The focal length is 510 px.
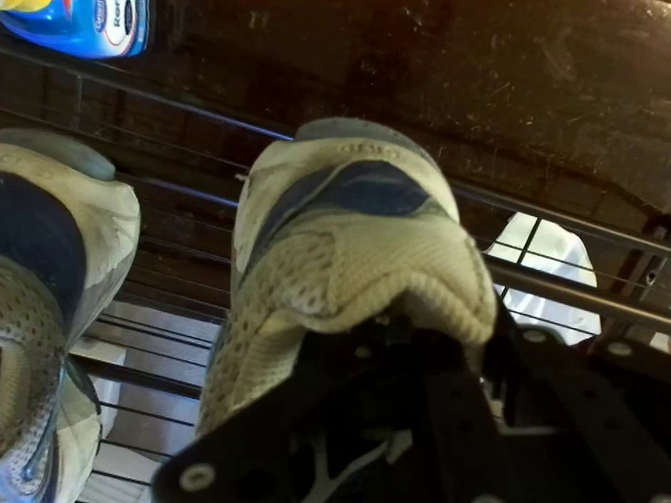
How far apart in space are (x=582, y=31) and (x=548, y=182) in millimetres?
157

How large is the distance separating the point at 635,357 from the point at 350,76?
47.6cm

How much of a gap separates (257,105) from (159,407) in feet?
1.53

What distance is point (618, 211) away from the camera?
0.57 metres

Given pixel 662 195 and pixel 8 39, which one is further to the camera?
pixel 662 195

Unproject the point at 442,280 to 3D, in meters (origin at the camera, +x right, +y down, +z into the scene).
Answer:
(0.026, 0.007, 0.124)

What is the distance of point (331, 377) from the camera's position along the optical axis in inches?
4.34

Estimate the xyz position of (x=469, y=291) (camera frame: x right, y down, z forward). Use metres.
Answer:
(0.033, 0.010, 0.124)

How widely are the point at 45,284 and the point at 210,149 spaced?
1.302ft

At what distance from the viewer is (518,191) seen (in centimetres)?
57.3

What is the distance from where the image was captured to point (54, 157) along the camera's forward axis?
0.23 m

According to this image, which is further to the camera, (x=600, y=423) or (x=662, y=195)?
(x=662, y=195)

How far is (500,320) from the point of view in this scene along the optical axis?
5.35 inches

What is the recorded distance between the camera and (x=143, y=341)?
2.352 feet

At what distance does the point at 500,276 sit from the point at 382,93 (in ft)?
1.08

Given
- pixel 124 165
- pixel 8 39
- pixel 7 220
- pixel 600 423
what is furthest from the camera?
pixel 8 39

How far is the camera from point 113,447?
79.9cm

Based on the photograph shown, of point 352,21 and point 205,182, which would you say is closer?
point 205,182

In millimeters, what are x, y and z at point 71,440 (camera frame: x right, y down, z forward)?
(-151, 109, 304)

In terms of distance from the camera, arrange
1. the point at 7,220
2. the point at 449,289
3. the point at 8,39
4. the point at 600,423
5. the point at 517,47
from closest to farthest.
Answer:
the point at 600,423 < the point at 449,289 < the point at 7,220 < the point at 8,39 < the point at 517,47

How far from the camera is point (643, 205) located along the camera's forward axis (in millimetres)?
566

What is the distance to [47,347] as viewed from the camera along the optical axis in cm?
21.5

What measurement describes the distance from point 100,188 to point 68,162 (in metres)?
0.02
